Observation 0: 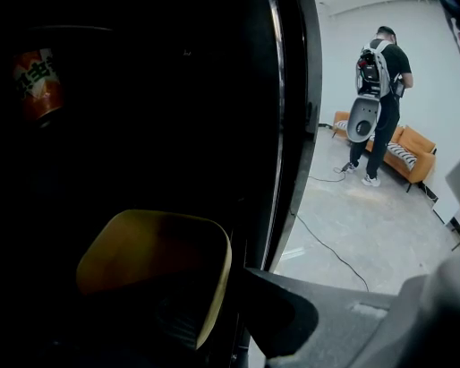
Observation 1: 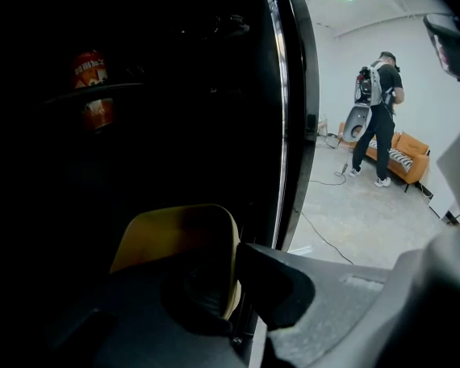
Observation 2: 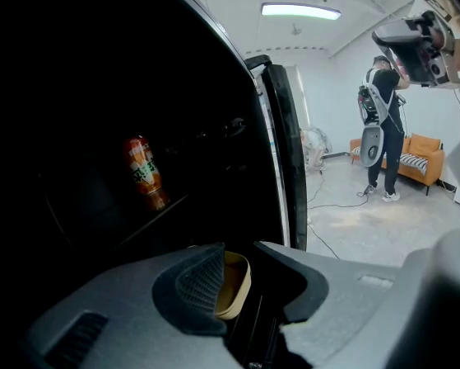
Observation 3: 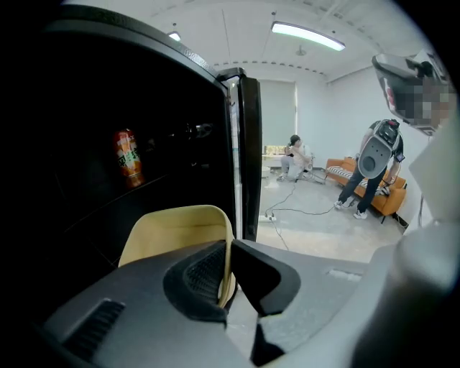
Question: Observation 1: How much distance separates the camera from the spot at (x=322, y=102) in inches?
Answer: 92.1

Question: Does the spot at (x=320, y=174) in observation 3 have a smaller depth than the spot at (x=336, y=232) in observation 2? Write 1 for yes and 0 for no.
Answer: 0

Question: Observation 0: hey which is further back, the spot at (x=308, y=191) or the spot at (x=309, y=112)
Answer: spot at (x=308, y=191)

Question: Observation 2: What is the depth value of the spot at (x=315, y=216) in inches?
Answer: 45.6

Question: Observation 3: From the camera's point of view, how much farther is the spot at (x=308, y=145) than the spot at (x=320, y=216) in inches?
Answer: 64.6

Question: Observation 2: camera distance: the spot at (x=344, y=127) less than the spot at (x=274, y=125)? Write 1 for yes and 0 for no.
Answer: 0

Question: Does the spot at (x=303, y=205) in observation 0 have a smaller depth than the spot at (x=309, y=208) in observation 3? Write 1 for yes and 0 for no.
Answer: 1

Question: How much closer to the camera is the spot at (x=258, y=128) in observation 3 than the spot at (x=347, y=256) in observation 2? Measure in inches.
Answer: 16.6

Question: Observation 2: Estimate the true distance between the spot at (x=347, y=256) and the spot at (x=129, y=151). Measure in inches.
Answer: 49.4

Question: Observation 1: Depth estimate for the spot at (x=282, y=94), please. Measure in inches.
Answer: 5.2

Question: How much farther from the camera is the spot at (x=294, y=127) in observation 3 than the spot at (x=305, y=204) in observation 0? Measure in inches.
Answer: 67.1

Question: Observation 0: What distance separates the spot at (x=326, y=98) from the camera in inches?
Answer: 104.7

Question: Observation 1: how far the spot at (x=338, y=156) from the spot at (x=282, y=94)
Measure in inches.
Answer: 96.7

